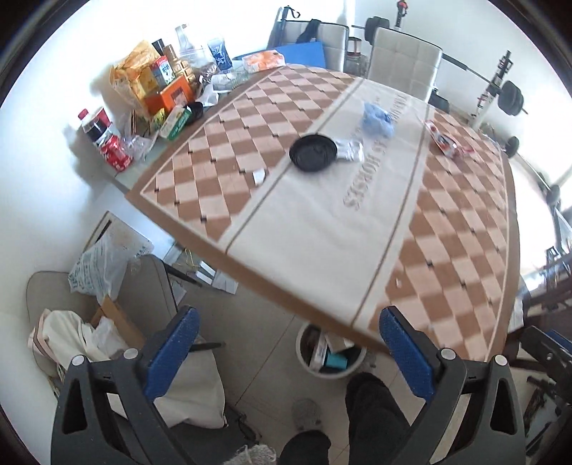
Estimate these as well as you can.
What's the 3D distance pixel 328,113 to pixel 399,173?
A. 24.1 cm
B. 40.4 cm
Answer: A.
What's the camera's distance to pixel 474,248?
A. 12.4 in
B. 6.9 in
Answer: A.
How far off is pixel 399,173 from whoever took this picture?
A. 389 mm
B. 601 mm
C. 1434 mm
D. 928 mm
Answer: A.
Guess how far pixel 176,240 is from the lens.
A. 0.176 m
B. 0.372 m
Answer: B.
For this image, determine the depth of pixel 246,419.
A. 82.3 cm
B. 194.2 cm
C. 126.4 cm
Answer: A.
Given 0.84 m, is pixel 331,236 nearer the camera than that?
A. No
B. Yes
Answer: B.
